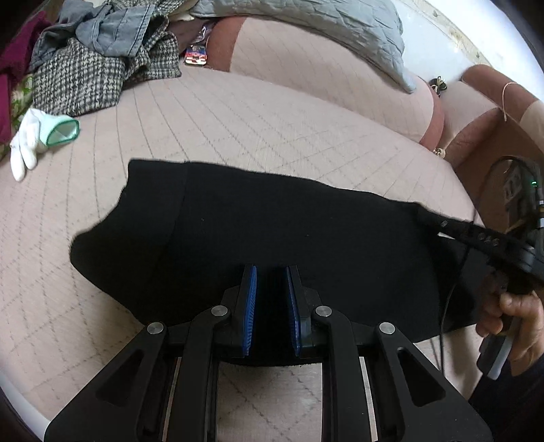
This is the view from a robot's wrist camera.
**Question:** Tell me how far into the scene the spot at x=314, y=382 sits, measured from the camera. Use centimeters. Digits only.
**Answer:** 10.2

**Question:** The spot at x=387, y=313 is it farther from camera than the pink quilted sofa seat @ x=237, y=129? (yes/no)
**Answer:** No.

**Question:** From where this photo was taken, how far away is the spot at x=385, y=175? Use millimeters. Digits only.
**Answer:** 284

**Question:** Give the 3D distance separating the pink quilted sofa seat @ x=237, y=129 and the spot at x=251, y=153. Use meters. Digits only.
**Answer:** 0.054

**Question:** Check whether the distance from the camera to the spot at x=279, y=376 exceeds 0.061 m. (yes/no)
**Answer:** Yes.

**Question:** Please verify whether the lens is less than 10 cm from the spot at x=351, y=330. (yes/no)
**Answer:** Yes.

